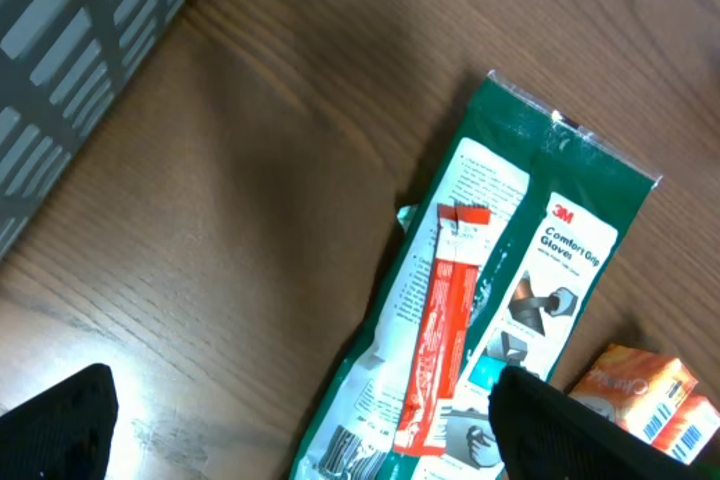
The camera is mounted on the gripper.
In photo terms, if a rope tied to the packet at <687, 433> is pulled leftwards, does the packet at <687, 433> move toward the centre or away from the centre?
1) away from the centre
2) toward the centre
2
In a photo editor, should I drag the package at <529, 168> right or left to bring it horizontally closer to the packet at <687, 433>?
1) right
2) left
1
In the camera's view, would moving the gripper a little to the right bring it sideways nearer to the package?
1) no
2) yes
2
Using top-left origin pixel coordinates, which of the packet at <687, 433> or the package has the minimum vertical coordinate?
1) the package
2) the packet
1
